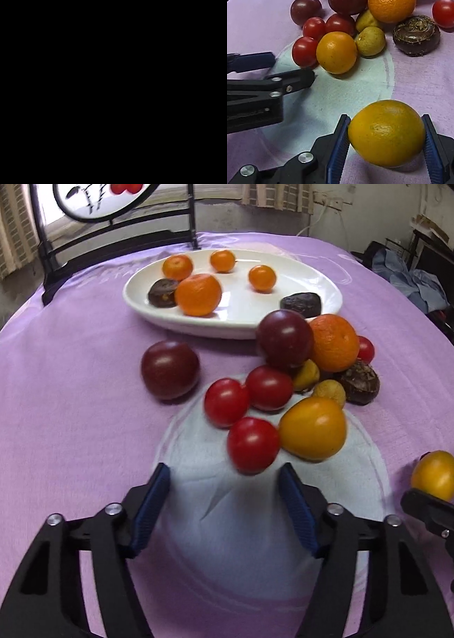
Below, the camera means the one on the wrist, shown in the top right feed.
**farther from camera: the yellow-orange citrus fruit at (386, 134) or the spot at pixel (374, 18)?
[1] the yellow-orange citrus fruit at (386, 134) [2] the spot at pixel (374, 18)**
[2]

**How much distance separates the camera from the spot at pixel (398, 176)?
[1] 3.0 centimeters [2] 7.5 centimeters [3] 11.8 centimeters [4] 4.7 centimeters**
[3]

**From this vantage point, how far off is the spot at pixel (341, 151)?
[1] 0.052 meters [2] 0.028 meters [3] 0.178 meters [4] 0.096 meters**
[4]

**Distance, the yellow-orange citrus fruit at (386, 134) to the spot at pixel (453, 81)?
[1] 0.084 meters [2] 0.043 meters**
[1]

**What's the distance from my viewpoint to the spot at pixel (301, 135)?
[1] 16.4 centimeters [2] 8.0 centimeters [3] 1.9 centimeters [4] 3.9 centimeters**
[1]

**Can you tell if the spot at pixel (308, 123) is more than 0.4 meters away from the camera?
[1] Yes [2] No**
[2]

